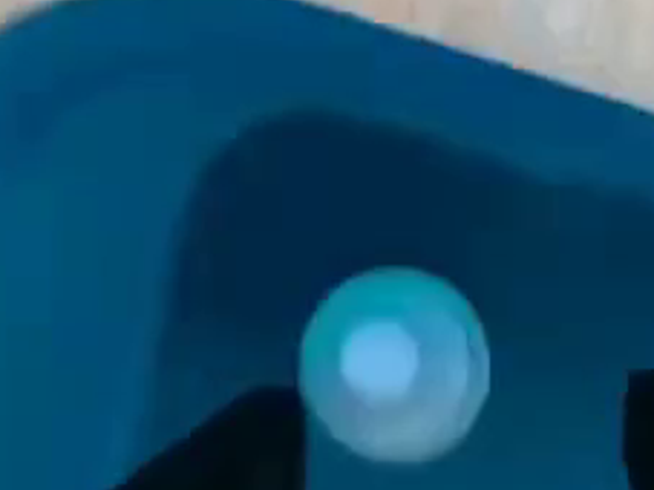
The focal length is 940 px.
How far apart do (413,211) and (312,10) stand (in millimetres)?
26

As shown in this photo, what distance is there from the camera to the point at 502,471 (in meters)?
0.12

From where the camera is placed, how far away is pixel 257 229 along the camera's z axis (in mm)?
113

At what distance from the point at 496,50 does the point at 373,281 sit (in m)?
0.03

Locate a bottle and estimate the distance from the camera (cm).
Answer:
[396, 364], 11.7 cm

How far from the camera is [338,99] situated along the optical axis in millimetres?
109

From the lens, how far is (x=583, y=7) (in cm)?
10.6

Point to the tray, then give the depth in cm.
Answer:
(30, 243), 11.4 cm

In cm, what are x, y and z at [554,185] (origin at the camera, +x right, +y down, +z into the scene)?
(2.8, -0.7, 11.1)

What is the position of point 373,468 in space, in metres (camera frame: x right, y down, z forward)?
(0.006, 0.029, 0.121)

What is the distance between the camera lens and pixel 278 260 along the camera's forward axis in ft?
0.37

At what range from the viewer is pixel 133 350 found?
0.12 metres

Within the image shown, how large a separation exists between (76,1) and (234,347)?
0.146 feet

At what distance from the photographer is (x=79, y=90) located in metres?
0.11

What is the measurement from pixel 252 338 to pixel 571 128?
1.83 inches

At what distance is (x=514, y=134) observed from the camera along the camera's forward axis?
0.360 feet
